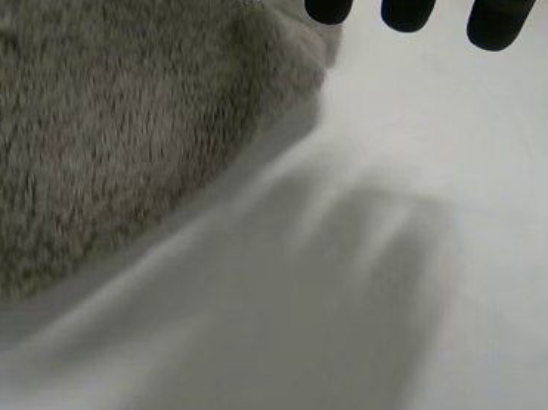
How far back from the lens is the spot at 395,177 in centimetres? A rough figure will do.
26

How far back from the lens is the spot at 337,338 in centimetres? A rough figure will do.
17

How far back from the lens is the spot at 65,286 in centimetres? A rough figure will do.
16

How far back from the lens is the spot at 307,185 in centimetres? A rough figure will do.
23

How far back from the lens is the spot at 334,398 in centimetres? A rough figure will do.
16

